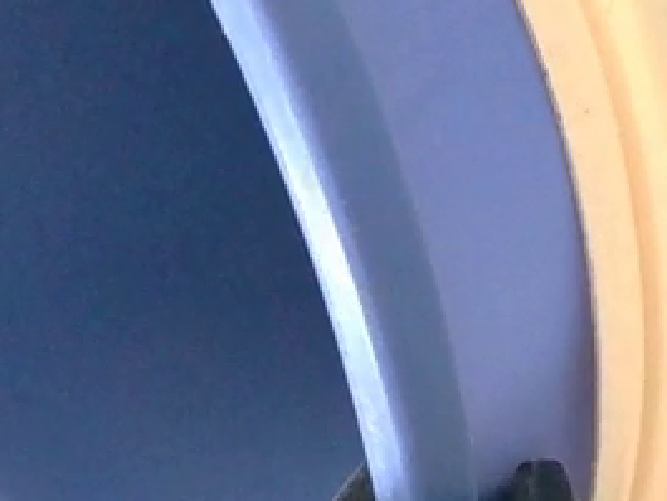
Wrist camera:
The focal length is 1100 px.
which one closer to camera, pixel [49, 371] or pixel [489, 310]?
pixel [489, 310]

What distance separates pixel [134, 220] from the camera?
about 0.282 m

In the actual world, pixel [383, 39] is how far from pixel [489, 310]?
about 0.033 m

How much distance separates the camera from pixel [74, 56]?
about 0.277 m

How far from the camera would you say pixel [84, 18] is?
about 0.274 m

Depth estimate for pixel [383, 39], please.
about 0.119 m

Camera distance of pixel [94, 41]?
about 0.276 m

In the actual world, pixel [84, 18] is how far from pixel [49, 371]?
about 0.085 m

